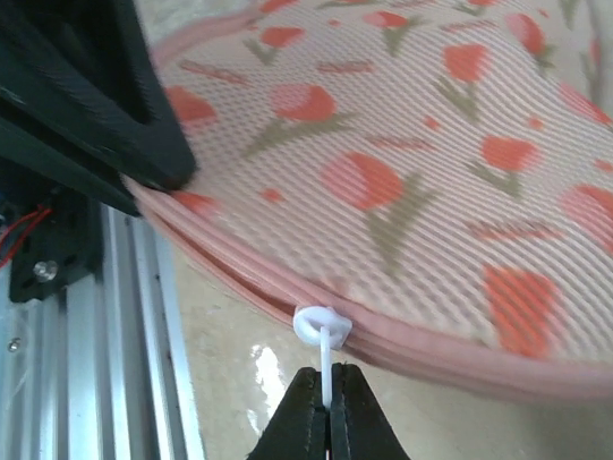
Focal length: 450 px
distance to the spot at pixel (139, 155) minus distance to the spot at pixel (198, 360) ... -5.4 inches
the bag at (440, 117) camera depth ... 5.9 inches
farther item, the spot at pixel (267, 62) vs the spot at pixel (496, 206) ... the spot at pixel (267, 62)
